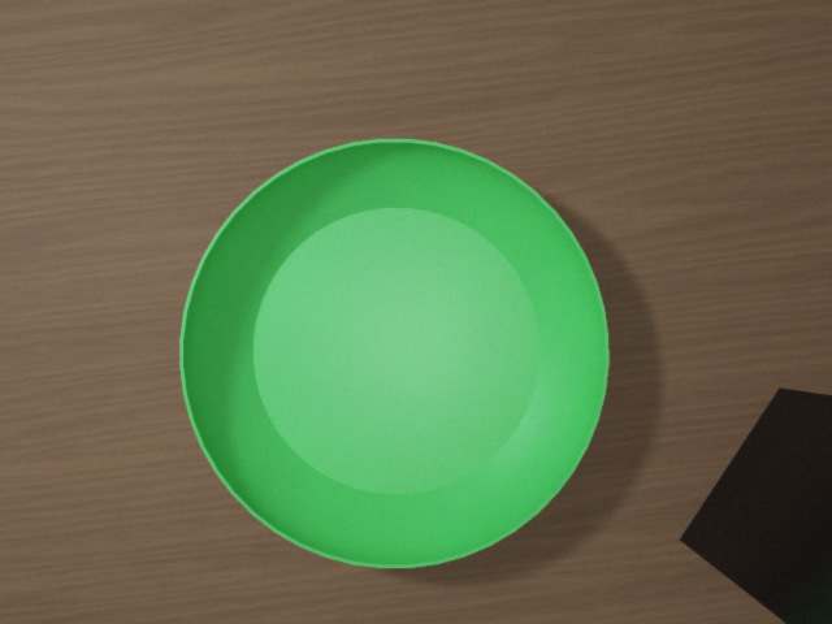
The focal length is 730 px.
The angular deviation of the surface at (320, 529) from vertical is 34°.
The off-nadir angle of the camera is 2°.
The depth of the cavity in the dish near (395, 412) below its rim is 0.023m.
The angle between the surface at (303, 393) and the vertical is 90°.
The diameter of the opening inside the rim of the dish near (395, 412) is 0.137m.
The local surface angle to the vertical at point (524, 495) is 33°.
